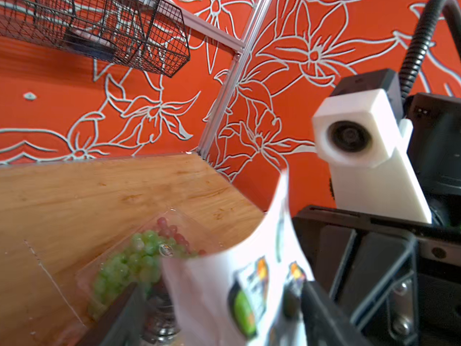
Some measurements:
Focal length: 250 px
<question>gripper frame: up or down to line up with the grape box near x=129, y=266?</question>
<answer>In the tool frame, pointing straight at the grape box near x=129, y=266 requires the gripper to move down.</answer>
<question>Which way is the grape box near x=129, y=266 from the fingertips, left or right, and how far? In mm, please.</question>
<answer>Laterally, the grape box near x=129, y=266 lies away from the gripper tips by 126 mm left.</answer>
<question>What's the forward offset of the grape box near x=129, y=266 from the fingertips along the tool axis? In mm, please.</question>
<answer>Along the gripper's pointing direction, the grape box near x=129, y=266 lies ahead of the fingertips by 178 mm.</answer>
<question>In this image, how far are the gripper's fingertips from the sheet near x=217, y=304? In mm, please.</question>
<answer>The gap between the jaw tips and the sheet near x=217, y=304 is about 25 mm.</answer>
